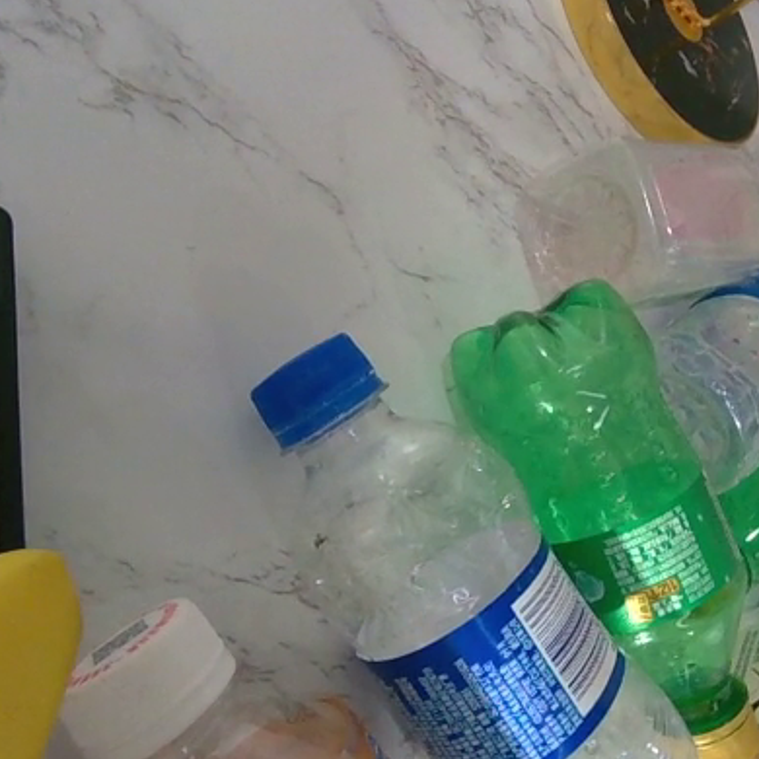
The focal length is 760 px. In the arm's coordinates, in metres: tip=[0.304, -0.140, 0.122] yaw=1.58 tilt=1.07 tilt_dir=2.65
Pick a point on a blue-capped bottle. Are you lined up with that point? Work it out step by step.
Blue-capped bottle: at (421, 555)
Where the gripper would land, going straight down: (203, 610)
Offset right in the picture: about 0.047 m
Offset up in the picture: about 0.014 m
Picture right, in the arm's axes = (cos(yaw), sin(yaw)) = (cos(1.58), sin(1.58)) = (-0.009, 1.000)
Picture up, in the arm's axes = (-sin(yaw), cos(yaw)) = (-1.000, -0.009)
Move = offset right * picture right + offset up * picture up = 0.047 * (-0.009, 1.000) + 0.014 * (-1.000, -0.009) = (-0.014, 0.047) m
New position = tip + move = (0.304, -0.140) + (-0.014, 0.047) = (0.290, -0.093) m
Length of the move = sqrt((-0.014)^2 + 0.047^2) = 0.049 m
Lined up (within 0.02 m)? 0.049 >= 0.02, so no
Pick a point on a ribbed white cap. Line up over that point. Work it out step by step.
Ribbed white cap: at (156, 674)
Where the gripper would land, going straight down: (203, 610)
Offset right in the picture: about -0.009 m
Offset up in the picture: about -0.011 m
Picture right, in the arm's axes = (cos(yaw), sin(yaw)) = (cos(1.58), sin(1.58)) = (-0.009, 1.000)
Picture up, in the arm's axes = (-sin(yaw), cos(yaw)) = (-1.000, -0.009)
Move = offset right * picture right + offset up * picture up = -0.009 * (-0.009, 1.000) + (-0.011) * (-1.000, -0.009) = (0.011, -0.009) m
New position = tip + move = (0.304, -0.140) + (0.011, -0.009) = (0.315, -0.149) m
Length of the move = sqrt(0.011^2 + (-0.009)^2) = 0.014 m
Lined up to begin with (within 0.02 m)? 0.014 < 0.02, so yes
